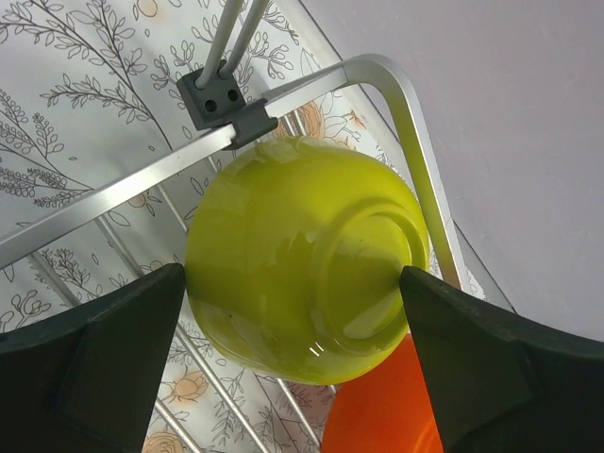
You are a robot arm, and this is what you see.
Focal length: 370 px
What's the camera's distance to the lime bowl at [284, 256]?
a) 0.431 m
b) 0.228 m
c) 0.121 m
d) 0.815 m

c

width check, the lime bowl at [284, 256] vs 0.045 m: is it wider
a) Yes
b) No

a

